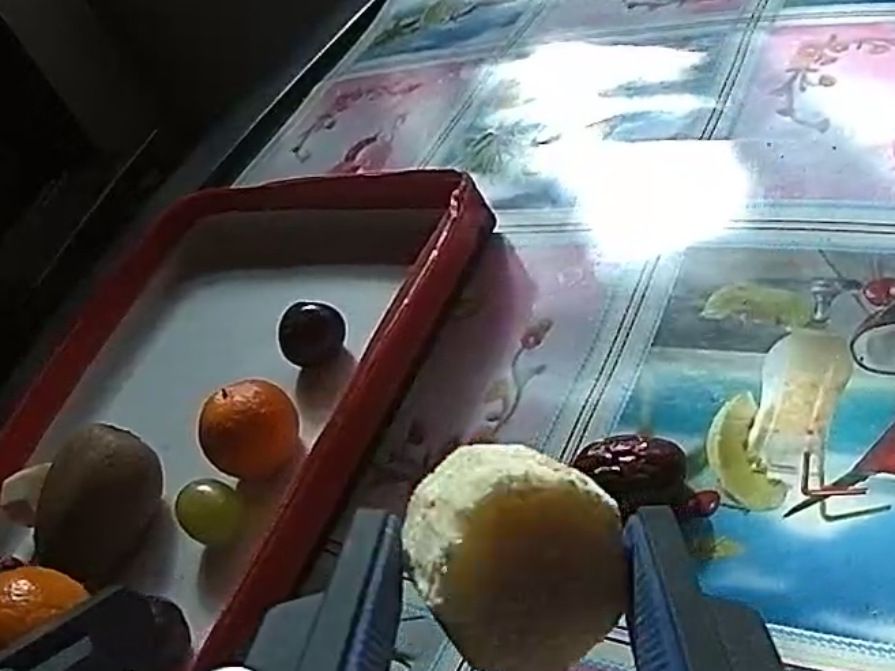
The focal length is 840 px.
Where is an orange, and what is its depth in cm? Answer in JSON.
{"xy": [247, 426], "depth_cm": 27.1}
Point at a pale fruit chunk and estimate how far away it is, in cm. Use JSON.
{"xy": [512, 543], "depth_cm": 10.6}
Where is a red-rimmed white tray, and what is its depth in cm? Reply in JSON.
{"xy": [179, 321], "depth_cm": 38.8}
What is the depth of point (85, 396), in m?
0.369
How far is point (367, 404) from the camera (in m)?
0.265
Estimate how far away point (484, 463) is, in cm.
11.7
